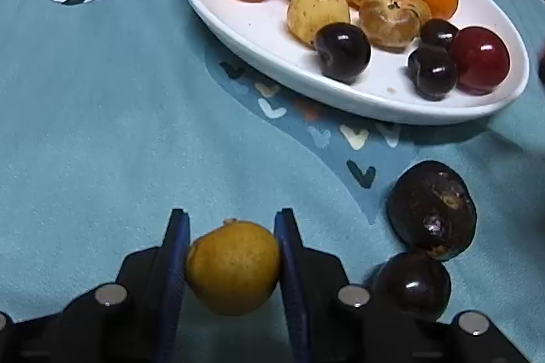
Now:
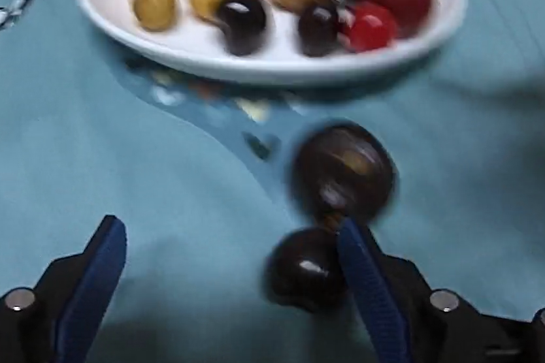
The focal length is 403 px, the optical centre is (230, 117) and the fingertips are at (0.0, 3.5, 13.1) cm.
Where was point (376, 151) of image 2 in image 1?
[465, 193]
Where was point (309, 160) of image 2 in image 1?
[410, 192]
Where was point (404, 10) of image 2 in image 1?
[483, 67]
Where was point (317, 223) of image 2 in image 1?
[416, 251]
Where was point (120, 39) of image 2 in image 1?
[231, 43]
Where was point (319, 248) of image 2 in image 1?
[425, 274]
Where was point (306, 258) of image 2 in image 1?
[413, 281]
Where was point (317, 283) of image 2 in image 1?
[422, 305]
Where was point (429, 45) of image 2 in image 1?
[500, 104]
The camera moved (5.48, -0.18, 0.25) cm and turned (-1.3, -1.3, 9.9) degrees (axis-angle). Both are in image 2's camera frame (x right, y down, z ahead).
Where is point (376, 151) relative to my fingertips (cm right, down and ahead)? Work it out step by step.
Same point in image 1: (465, 193)
Lens distortion: too large to triangulate
Depth ≈ 14.8 cm
Right of the camera ≈ 5.6 cm
Down from the camera ≈ 1.3 cm
Offset = (right, down, depth) - fingertips = (5.6, 1.3, 14.8) - (0.0, 3.5, 13.1) = (5.6, -2.2, 1.7) cm
Between the fingers? no
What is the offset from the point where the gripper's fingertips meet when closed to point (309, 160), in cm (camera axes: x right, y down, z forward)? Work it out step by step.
Same point in image 1: (410, 192)
Lens distortion: too large to triangulate
Depth ≈ 14.8 cm
Right of the camera = (x - centre x) · depth / focal length = (309 - 230) · 14.8 / 403 = 2.9 cm
Down from the camera = (y - centre y) · depth / focal length = (160 - 117) · 14.8 / 403 = 1.6 cm
Offset = (right, down, depth) - fingertips = (2.9, 1.6, 14.8) - (0.0, 3.5, 13.1) = (2.9, -1.9, 1.7) cm
Between the fingers? no
